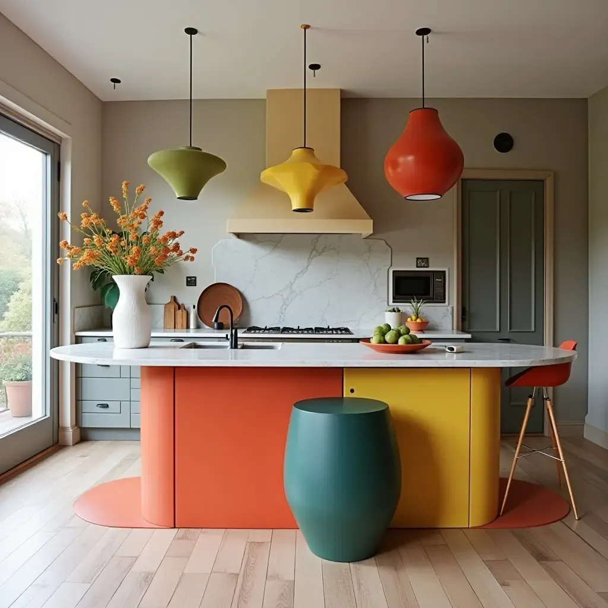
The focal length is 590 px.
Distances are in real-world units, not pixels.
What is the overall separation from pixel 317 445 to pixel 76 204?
9.70 feet

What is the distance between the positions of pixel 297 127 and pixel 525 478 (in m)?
2.92

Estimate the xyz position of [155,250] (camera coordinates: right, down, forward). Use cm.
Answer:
(-76, -27, 302)

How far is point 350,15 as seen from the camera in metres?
3.36

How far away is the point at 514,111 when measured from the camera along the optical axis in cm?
479

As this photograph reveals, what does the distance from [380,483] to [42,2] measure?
9.99ft

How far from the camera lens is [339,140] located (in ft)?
14.9

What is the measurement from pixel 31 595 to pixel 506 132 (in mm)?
4476

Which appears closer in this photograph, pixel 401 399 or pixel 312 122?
pixel 401 399

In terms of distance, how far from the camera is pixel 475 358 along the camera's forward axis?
264 centimetres

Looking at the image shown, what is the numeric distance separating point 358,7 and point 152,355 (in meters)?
2.20

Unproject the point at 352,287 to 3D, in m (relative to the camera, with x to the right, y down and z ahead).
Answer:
(0.40, -0.14, 4.84)

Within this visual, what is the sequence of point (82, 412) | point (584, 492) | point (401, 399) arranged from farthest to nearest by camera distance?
1. point (82, 412)
2. point (584, 492)
3. point (401, 399)

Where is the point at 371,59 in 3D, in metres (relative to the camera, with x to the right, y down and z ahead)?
(0.46, -1.66, 3.98)

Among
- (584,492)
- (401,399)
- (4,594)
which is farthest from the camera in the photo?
(584,492)

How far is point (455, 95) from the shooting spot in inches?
185

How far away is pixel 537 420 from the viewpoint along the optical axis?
4797 mm

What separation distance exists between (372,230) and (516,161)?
1425 millimetres

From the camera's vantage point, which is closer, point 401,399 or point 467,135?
point 401,399

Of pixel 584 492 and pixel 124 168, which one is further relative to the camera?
pixel 124 168

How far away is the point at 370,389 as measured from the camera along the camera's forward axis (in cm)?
274

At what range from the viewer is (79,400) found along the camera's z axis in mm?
4371

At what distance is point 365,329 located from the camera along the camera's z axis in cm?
476
